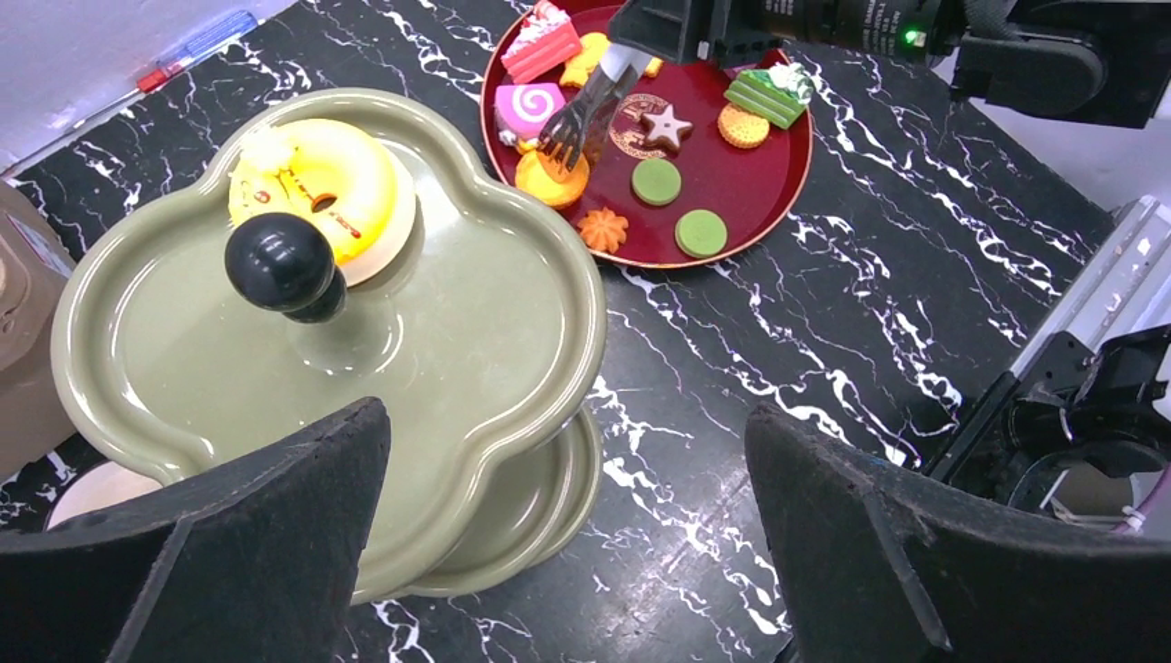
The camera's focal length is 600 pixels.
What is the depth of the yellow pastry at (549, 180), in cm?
51.3
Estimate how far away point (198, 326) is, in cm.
22.9
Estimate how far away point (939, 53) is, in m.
0.288
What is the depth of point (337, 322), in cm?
22.7
